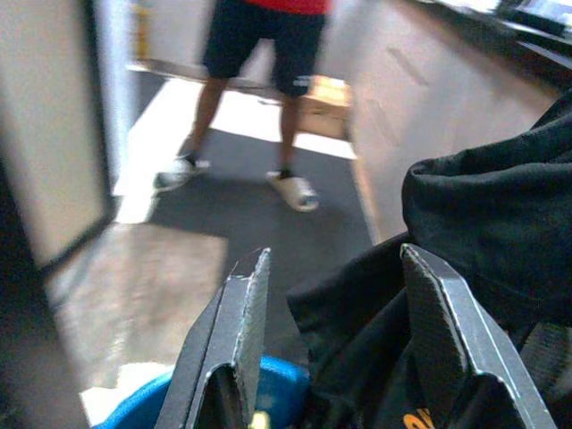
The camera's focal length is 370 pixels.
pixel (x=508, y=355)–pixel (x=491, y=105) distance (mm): 1017
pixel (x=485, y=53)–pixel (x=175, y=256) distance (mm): 1054
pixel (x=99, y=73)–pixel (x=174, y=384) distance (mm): 1026
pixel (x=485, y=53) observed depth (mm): 968
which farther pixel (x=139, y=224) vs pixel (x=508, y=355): pixel (x=139, y=224)
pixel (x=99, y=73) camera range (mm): 906
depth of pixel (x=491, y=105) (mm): 917
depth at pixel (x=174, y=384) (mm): 68
